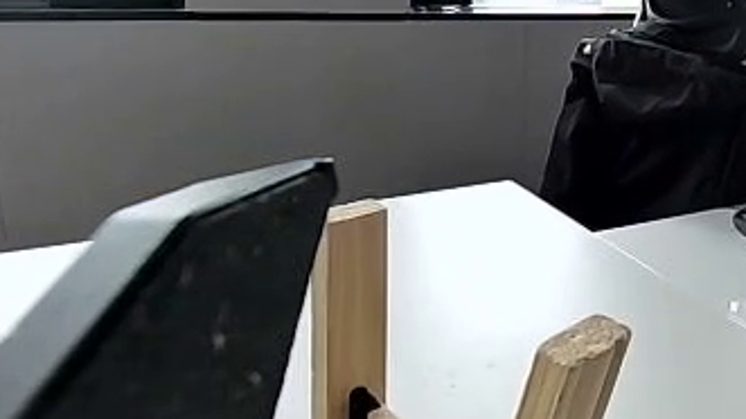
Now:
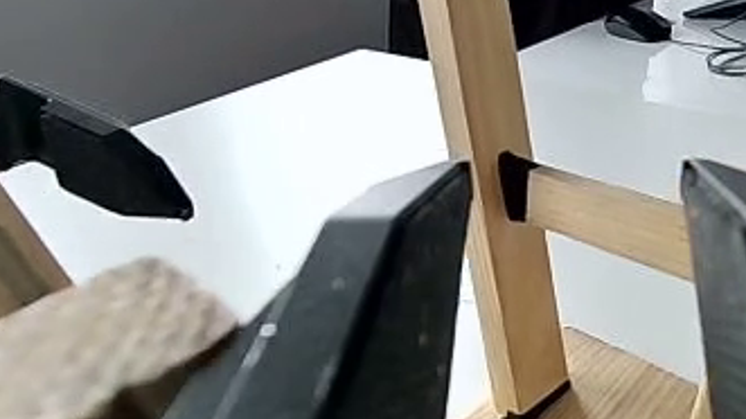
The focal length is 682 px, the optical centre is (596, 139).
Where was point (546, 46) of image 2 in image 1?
[664, 226]
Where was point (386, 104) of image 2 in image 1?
[503, 250]
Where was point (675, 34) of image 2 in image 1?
out of view
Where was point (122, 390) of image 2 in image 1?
on the gripper
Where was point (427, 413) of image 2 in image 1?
on the gripper
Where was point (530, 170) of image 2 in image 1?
moved
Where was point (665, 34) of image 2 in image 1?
out of view
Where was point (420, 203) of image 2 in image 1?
on the gripper
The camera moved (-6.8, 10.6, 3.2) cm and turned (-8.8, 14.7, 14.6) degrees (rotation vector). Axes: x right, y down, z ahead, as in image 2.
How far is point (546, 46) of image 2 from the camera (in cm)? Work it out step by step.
In image 1: (664, 226)
Lens distortion: small
Without the rotation = (664, 226) rotated by (8.8, -14.7, -14.6) degrees = (496, 124)
Disparity in y = 124 − 46 = 78 px
Pixels from centre = 124 − 139 = -15 px
Depth = (focal length × move down − pixels from centre × move ahead) ÷ disparity = (682 × 10.6 − (-15) × 3.2) ÷ 78 = (7229.2 − (-48)) ÷ 78 = 7277.2 ÷ 78 = 93.3 cm
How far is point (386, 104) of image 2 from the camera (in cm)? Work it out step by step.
In image 1: (503, 250)
Lens distortion: small
Without the rotation = (503, 250) rotated by (8.8, -14.7, -14.6) degrees = (339, 192)
Disparity in y = 192 − 104 = 88 px
Pixels from centre = 192 − 139 = 53 px
Depth = (focal length × move down − pixels from centre × move ahead) ÷ disparity = (682 × 10.6 − 53 × 3.2) ÷ 88 = (7229.2 − 169.6) ÷ 88 = 7059.6 ÷ 88 = 80.2 cm
